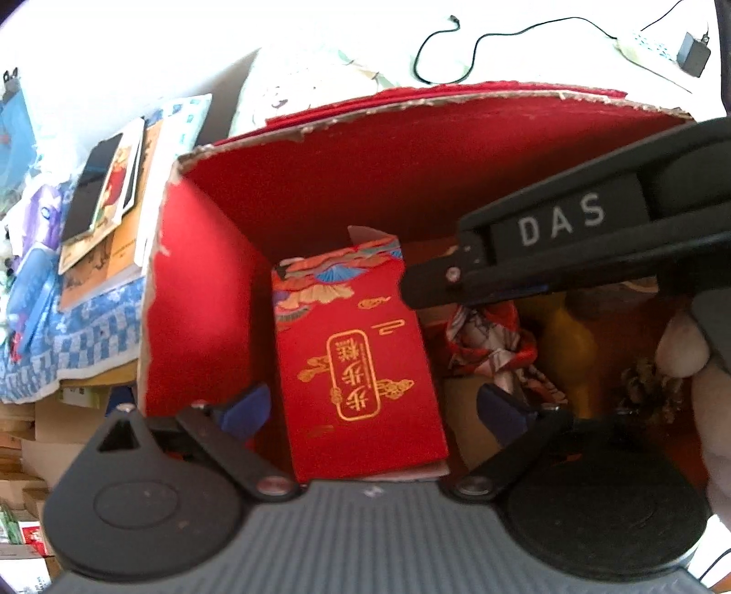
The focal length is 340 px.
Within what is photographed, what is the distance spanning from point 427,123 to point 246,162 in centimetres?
7.8

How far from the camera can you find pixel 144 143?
305mm

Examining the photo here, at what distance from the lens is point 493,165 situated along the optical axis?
0.152m

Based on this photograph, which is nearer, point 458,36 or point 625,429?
point 625,429

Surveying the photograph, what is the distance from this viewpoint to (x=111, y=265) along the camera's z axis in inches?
10.20

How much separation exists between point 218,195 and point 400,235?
0.358ft

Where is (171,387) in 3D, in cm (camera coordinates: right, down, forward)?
(-7.5, 3.0, 10.6)

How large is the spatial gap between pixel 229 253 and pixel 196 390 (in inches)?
2.86

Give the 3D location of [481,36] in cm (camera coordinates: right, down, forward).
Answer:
(13.1, -33.6, 30.9)

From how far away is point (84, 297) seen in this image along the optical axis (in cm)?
26.4

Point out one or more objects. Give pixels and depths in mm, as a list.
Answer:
- red storage box (201, 293): 136 mm

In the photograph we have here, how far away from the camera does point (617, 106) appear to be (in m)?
0.109

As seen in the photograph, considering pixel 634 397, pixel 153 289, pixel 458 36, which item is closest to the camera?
pixel 153 289

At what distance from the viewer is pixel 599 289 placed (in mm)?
157

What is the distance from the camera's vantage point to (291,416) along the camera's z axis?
156 mm

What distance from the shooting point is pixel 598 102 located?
108 millimetres

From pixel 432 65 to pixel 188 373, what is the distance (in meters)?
0.365

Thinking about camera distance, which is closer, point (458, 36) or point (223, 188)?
point (223, 188)
